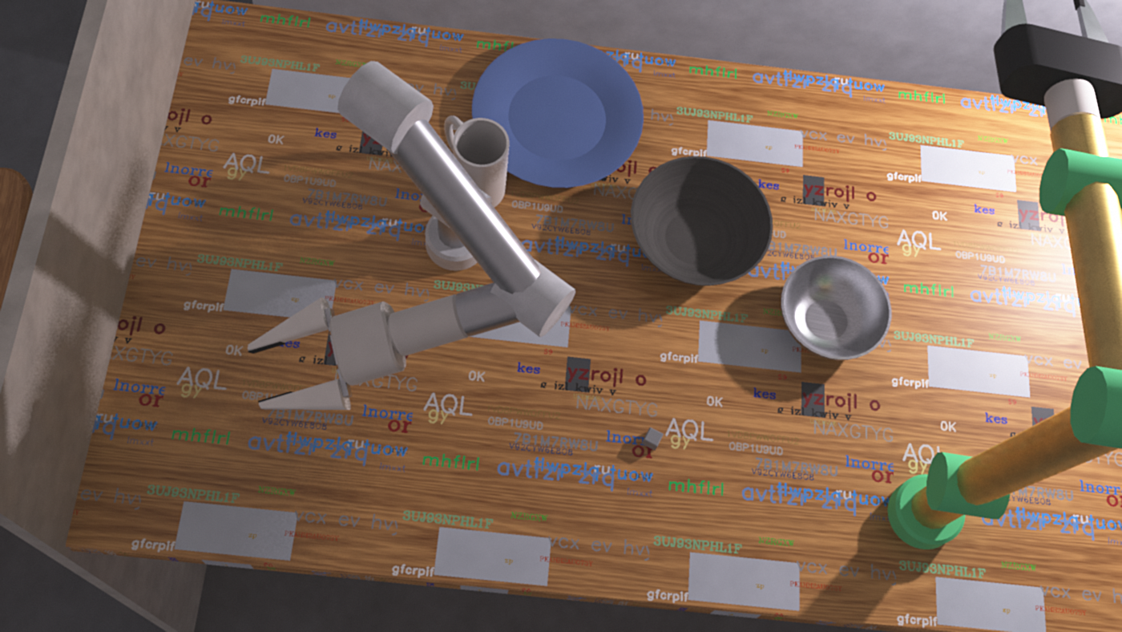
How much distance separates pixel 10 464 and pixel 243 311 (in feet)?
1.184

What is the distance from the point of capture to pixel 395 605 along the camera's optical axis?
2045mm

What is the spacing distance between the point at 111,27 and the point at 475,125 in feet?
1.360

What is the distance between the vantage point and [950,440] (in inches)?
57.63

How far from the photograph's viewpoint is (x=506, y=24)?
6.615 ft

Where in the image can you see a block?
[652, 439]

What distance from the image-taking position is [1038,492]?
144.9 cm

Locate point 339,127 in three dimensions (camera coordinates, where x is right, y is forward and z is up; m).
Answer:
(-0.282, 1.552, 0.239)

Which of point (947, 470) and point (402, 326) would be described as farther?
point (947, 470)

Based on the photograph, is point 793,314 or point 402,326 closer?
point 402,326

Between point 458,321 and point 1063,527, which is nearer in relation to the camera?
point 458,321

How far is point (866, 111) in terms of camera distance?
5.348 feet

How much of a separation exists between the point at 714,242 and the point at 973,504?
456mm

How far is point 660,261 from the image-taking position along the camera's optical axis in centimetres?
150.0

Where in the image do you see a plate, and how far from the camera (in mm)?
(561, 111), 1585 mm

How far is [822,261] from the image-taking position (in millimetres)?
1493

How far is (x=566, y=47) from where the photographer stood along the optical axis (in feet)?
5.273

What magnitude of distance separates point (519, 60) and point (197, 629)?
1.086 meters

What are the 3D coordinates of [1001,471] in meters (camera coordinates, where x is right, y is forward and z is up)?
(0.422, 1.168, -0.148)
